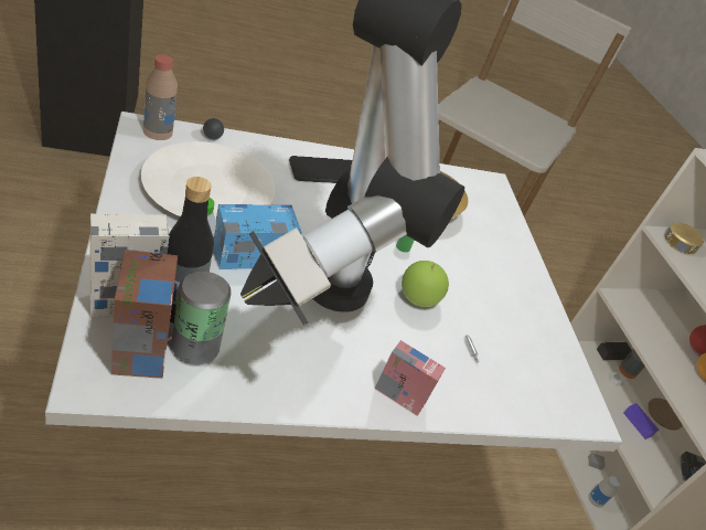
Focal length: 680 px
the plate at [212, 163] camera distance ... 1.25 metres
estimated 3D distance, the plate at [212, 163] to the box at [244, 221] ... 0.25 metres
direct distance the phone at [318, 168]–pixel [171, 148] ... 0.28 metres
